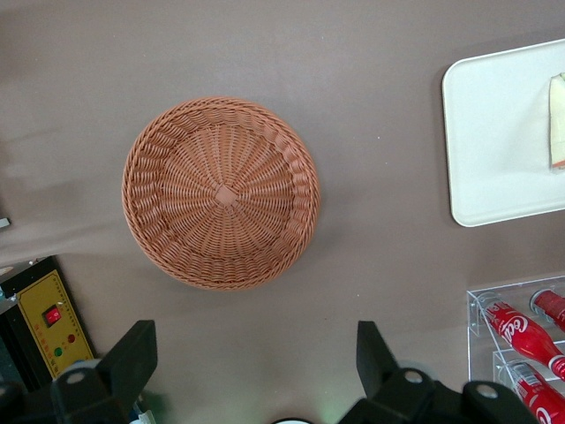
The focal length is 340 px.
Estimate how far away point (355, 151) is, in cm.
54.9
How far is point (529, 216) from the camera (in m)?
0.580
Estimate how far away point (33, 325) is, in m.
0.509
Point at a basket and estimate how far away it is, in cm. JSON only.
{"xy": [221, 189], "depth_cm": 54.7}
